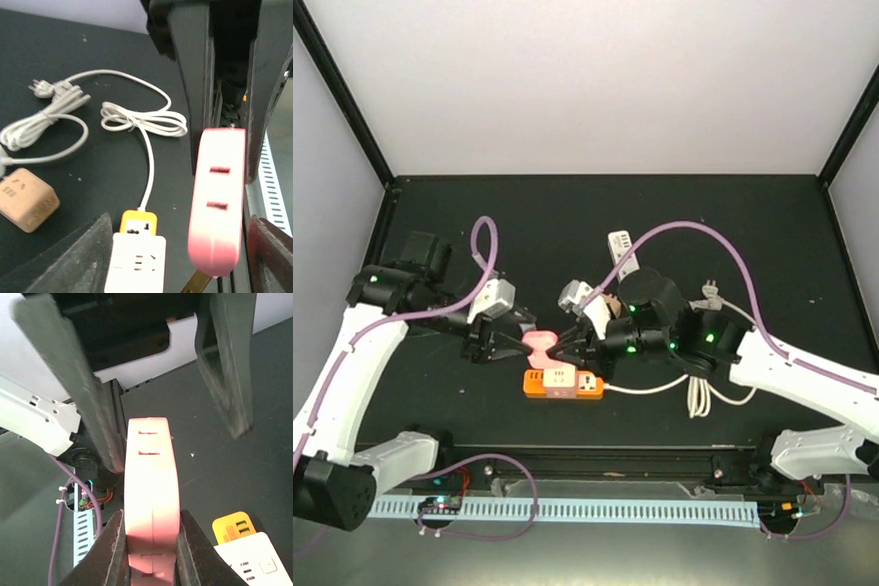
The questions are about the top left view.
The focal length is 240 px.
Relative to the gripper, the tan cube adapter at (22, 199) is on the left.
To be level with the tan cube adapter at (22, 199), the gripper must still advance 0.169 meters.
